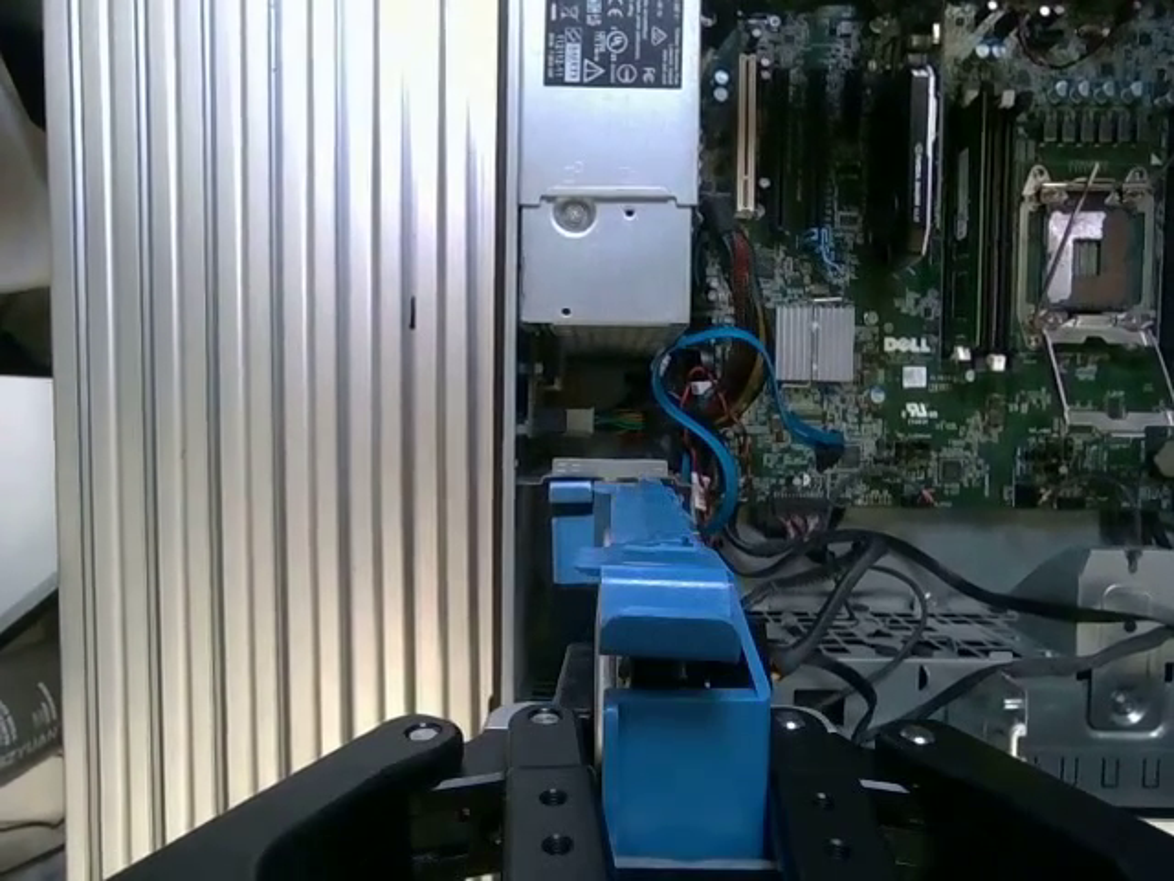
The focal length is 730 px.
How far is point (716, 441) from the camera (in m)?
0.308
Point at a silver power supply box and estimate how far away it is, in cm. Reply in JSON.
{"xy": [609, 65], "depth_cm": 26.0}
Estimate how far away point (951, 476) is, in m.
0.414
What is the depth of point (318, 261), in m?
0.424
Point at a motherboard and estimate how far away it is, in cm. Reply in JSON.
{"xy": [963, 206], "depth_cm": 38.9}
